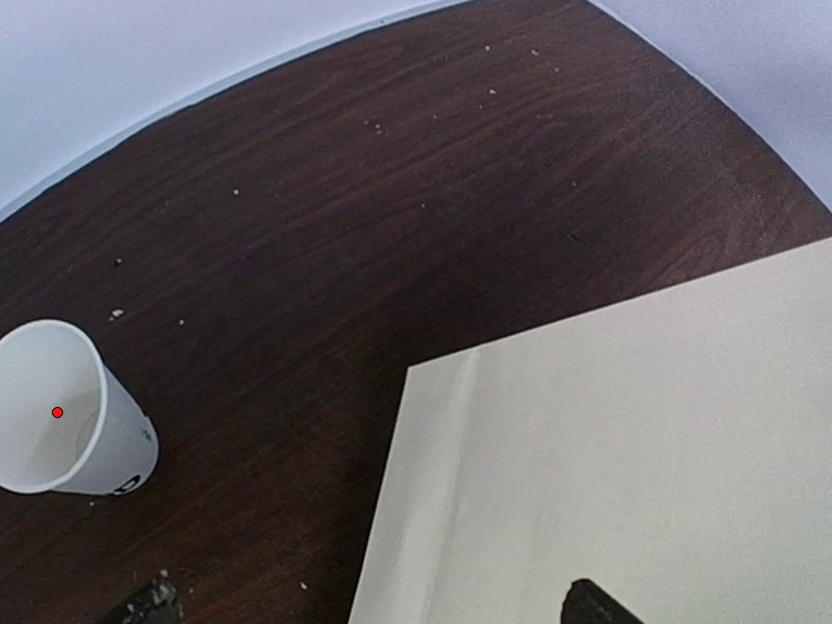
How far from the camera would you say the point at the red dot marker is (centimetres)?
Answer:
27.4
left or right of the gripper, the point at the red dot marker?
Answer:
left
